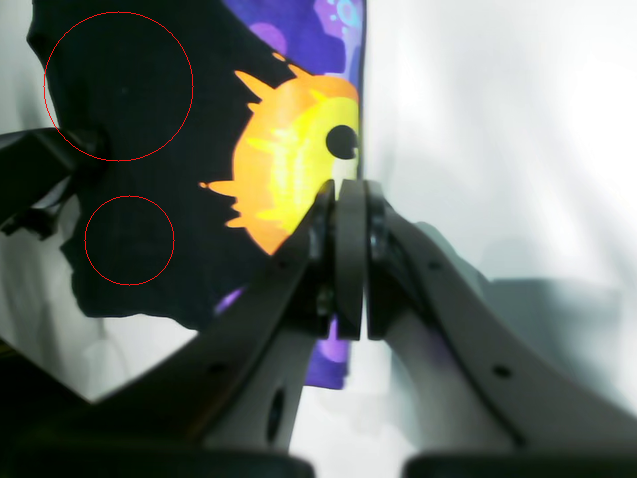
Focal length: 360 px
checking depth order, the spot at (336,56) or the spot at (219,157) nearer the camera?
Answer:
The spot at (336,56)
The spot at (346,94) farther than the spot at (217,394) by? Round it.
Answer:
About 4 inches
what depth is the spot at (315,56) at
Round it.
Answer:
About 7 inches
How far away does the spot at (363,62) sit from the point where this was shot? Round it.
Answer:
About 7 inches
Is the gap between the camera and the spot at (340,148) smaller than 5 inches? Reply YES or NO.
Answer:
NO
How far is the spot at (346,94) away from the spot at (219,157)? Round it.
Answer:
About 3 inches
